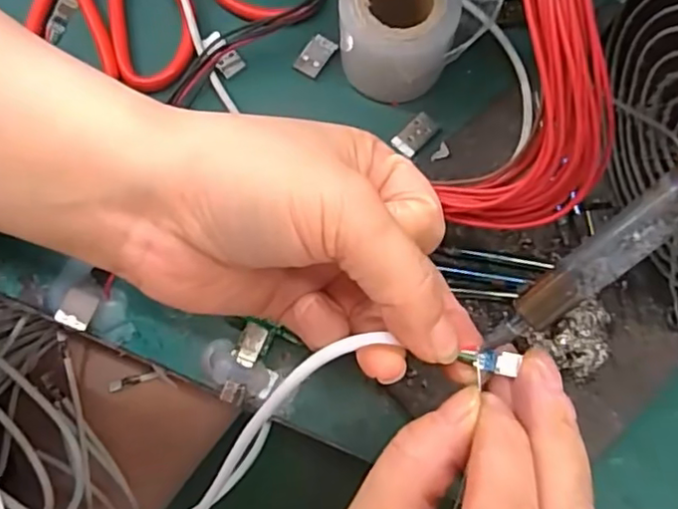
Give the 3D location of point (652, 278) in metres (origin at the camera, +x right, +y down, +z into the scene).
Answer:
(0.126, 0.009, 0.243)

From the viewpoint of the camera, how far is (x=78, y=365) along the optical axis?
0.40 meters

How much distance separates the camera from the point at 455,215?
20.1cm

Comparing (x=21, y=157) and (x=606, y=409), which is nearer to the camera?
(x=21, y=157)

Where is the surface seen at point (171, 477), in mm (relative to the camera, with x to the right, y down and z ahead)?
(-107, 142, 389)

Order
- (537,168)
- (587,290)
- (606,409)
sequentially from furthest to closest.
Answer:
(606,409)
(537,168)
(587,290)

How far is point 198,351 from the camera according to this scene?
24.4 cm

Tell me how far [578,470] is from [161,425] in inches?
11.82

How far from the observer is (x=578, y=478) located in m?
0.15

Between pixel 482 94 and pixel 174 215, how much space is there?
0.544ft

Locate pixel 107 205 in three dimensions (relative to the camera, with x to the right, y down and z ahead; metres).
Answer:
(-0.063, -0.013, 0.162)

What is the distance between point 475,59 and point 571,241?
0.09 m

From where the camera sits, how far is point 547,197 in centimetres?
19.0

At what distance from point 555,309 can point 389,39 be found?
0.418 ft

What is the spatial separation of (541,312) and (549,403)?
0.080ft

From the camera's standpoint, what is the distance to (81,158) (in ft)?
0.52

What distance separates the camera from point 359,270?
0.16m

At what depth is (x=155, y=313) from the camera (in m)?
0.25

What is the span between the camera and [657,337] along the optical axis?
0.792 ft

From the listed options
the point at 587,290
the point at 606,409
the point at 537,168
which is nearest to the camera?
the point at 587,290

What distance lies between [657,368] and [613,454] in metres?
0.04

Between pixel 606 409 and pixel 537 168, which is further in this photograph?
pixel 606 409

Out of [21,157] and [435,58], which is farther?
[435,58]
